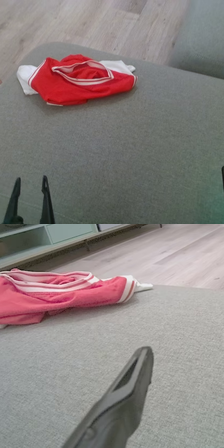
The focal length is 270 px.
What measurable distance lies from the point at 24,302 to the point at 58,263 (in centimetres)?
206.3

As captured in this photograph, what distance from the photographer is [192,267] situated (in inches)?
64.94

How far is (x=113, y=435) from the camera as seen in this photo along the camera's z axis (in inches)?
2.85

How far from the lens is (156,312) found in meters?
0.386

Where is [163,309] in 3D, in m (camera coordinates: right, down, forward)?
(0.072, -0.039, 0.389)

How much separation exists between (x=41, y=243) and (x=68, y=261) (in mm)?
238

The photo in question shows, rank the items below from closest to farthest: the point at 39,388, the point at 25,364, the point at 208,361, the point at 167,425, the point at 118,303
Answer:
the point at 167,425, the point at 208,361, the point at 39,388, the point at 25,364, the point at 118,303

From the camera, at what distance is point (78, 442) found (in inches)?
2.72

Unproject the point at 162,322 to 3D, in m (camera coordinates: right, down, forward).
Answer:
(0.064, -0.018, 0.351)

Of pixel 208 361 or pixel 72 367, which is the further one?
pixel 72 367

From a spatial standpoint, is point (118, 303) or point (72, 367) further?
point (118, 303)

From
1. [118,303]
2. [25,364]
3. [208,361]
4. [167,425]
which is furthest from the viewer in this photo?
[118,303]

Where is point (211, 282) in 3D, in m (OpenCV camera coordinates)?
(0.524, -0.294, 1.385)

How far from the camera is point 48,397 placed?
0.294m

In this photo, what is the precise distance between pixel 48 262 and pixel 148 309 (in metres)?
2.279

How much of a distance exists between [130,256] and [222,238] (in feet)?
2.554

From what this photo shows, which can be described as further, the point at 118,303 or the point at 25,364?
the point at 118,303

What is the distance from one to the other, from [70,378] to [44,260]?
2464mm

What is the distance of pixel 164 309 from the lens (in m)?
0.388

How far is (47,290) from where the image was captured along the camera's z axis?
0.467 m

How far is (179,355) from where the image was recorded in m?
0.275

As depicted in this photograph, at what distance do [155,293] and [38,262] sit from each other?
7.458 feet

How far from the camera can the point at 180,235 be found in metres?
2.477
